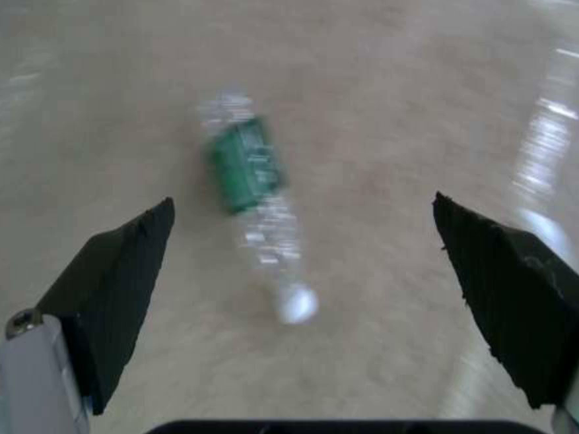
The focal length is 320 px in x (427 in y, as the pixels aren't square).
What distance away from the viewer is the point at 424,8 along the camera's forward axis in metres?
0.382

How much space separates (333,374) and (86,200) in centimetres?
27.5

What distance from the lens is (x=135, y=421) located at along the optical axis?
289 millimetres

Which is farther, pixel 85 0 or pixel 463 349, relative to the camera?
pixel 463 349

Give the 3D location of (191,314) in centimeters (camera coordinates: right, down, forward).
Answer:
(-9.4, 6.9, 30.4)

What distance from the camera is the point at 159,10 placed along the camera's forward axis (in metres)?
0.296

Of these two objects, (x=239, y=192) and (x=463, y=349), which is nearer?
(x=239, y=192)

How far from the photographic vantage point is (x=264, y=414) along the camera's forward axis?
1.060 feet

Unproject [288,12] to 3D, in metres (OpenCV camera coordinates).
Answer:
(-0.001, -0.161, 0.334)

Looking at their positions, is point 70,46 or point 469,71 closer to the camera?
point 70,46

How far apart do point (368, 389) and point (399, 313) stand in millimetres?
73

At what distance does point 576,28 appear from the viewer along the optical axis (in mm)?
453

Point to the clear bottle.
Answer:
(257, 190)

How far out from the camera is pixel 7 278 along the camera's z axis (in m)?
0.260

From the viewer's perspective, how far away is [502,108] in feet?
1.365

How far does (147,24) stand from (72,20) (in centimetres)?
6.3

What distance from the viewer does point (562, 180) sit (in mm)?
445

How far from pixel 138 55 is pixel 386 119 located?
0.263 meters
